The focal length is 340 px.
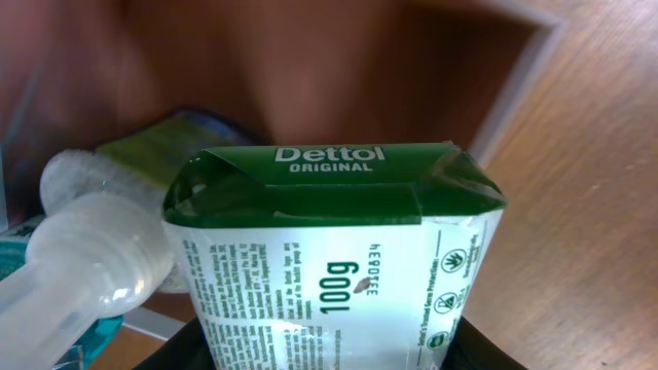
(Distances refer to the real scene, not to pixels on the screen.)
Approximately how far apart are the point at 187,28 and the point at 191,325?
0.181 m

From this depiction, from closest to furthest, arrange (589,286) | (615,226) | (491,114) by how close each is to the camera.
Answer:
(491,114) < (615,226) < (589,286)

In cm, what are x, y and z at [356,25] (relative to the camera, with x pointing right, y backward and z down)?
(1.4, -18.2, -8.8)

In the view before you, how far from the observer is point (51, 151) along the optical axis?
0.585 ft

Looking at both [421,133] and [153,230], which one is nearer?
[153,230]

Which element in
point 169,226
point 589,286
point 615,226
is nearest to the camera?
point 169,226

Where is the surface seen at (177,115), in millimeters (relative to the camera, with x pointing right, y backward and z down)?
(-96, -208, -44)

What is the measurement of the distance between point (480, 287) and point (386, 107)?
15.3 centimetres

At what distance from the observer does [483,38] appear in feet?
0.584

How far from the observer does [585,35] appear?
0.566 feet

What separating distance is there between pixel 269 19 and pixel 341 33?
0.135 feet

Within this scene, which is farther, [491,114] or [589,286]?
[589,286]

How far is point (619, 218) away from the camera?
21.2cm

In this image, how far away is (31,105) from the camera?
15.6 cm

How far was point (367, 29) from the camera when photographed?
0.183 m

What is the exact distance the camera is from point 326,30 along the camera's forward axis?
18.5 cm

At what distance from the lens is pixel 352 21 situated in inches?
7.15

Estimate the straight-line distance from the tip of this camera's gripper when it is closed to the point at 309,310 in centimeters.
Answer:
3.8

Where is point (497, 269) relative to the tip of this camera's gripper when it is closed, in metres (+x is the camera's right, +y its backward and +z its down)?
(0.121, -0.144, 0.027)

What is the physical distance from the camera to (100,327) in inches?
5.22

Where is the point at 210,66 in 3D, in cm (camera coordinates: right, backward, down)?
(-7.2, -20.0, -7.2)

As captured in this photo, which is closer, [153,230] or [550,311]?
[153,230]

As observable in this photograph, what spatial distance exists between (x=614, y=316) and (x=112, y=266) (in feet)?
1.051

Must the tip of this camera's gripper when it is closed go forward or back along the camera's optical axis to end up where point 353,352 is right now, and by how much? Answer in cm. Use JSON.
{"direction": "back", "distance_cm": 3.1}

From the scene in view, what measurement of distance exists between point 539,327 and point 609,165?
13.5 cm

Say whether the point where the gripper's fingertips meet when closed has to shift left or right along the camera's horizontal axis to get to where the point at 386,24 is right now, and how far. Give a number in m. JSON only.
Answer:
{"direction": "right", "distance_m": 0.031}

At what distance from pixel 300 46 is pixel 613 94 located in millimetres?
176
